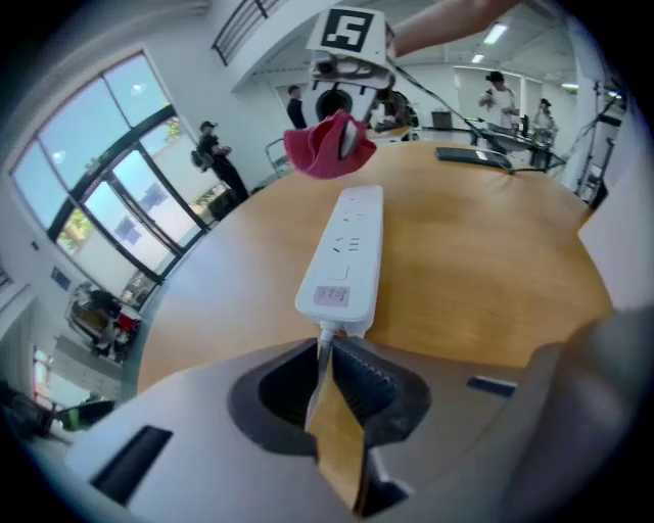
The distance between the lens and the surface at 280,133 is 12ft.
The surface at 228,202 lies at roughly 9ft from the camera.
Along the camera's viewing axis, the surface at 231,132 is 9ft out.
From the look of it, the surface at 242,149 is 10ft from the camera.
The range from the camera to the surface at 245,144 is 10ft.
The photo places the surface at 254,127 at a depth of 10ft.
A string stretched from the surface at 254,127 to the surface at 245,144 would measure 2ft.
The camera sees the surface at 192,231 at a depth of 10ft.
